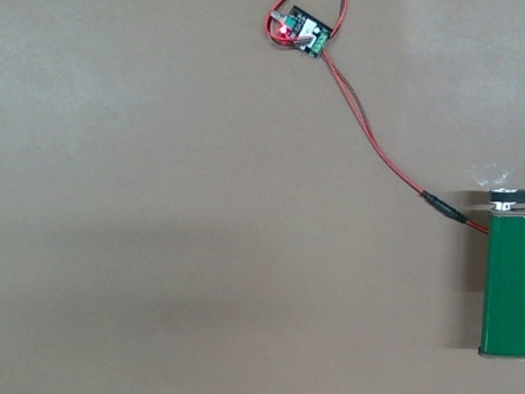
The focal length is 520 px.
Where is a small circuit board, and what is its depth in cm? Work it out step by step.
Pixel: (308, 29)
Edge pixels: (285, 19), (323, 44)
Apparent size = √((323 − 285)² + (44 − 19)²) = 45 px
Physical size ≈ 4.7 cm
Depth = focal length × physical size / apparent size = 520 × 4.7 / 45 = 54.3 cm
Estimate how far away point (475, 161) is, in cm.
57.2
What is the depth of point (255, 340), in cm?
62.8
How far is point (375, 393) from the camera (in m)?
0.636
